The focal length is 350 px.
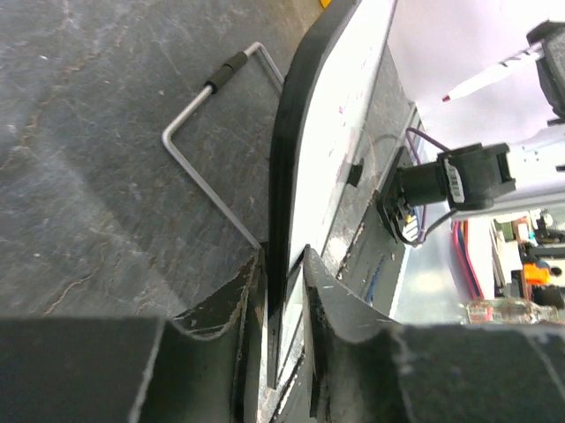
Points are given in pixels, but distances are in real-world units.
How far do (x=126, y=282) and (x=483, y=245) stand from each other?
106.3 cm

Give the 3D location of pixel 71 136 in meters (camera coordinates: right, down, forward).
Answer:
(-0.104, -0.037, 0.164)

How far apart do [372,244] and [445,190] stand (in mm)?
147

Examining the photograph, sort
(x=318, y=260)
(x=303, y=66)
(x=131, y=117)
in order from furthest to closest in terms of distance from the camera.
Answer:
1. (x=131, y=117)
2. (x=318, y=260)
3. (x=303, y=66)

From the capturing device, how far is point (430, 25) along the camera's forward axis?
0.646 meters

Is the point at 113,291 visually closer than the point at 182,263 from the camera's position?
Yes

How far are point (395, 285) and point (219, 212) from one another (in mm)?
318

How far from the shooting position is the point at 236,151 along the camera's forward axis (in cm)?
25.8

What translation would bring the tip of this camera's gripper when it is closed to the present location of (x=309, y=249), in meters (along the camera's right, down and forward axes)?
(0.011, -0.004, -0.007)

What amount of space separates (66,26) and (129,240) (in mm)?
111

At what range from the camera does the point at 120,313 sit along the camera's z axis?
6.65 inches

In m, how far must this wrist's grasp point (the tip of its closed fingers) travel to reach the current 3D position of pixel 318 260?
0.018

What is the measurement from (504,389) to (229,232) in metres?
0.216

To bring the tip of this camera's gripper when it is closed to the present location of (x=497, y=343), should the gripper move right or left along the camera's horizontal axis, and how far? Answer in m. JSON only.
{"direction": "right", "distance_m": 0.023}

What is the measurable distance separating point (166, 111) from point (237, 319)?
0.169 metres

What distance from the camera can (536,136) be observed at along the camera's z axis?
49.9 centimetres

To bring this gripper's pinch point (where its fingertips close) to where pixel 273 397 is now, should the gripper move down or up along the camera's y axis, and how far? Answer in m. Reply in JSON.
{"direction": "down", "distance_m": 0.112}

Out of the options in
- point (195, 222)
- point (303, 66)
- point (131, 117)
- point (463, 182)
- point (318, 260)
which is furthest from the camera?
point (463, 182)

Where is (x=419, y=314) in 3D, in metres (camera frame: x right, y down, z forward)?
(0.204, 0.158, 0.532)

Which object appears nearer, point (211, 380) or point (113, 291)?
point (211, 380)

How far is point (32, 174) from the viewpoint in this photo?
148 mm

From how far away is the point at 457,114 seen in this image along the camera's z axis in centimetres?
73.1

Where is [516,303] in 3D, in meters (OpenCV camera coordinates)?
(0.496, 0.198, 0.743)

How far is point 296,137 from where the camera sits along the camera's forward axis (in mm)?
71

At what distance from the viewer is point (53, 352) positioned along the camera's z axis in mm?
32

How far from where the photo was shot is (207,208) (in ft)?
0.740
